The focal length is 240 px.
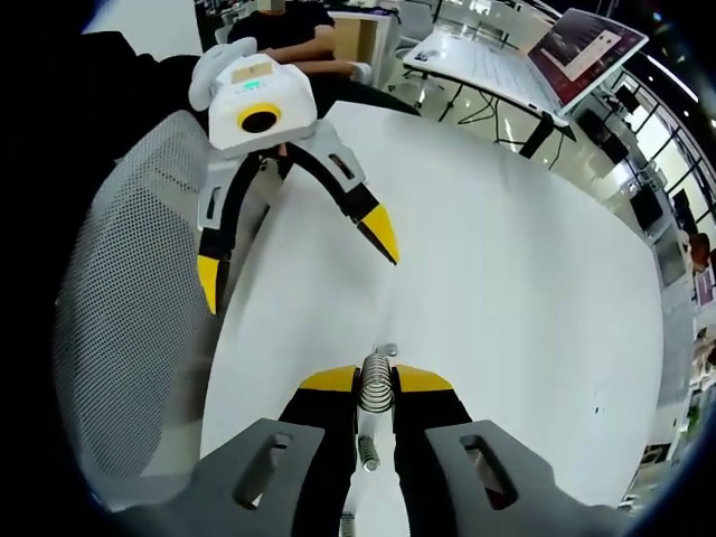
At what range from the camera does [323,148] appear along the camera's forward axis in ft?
0.547

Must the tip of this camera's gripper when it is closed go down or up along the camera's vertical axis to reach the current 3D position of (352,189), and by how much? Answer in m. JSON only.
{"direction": "up", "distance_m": 0.119}

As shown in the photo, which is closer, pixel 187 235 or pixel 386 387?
pixel 386 387

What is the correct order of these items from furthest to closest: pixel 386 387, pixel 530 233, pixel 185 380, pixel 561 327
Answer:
pixel 530 233 → pixel 561 327 → pixel 185 380 → pixel 386 387

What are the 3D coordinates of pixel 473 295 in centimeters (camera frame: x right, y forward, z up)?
(12.5, 25.9, -3.7)

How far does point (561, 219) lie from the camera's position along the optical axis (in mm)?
331

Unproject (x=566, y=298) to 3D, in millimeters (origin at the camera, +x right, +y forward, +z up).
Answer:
(310, 271, -52)

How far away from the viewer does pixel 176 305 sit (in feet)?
0.633

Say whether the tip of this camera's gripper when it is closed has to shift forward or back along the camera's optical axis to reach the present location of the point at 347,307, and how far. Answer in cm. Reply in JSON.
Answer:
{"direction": "forward", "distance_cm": 11.6}

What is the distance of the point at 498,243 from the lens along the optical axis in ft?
0.955

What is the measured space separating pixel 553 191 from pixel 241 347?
1.909ft

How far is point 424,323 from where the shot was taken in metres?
0.242

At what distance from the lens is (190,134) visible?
16.0 centimetres

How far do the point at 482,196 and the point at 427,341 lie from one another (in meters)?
0.233

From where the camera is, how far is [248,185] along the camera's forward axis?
172mm

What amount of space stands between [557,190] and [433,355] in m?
0.437

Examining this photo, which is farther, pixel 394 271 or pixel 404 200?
pixel 404 200

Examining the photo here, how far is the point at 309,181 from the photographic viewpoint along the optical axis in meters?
0.299

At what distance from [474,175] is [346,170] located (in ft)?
0.854

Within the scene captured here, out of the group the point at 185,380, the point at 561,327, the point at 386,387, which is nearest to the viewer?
the point at 386,387

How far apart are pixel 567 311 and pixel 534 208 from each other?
0.600 feet

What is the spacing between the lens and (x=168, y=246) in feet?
0.591

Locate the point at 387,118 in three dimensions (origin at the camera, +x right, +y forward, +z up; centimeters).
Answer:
(3.6, 37.3, 26.8)

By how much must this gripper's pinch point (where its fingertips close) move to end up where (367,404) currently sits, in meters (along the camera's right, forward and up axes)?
(-0.004, -0.031, -0.002)

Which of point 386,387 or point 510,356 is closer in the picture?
point 386,387

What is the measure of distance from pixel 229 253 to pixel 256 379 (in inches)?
5.16

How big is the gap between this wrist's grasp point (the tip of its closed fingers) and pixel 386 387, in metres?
0.028
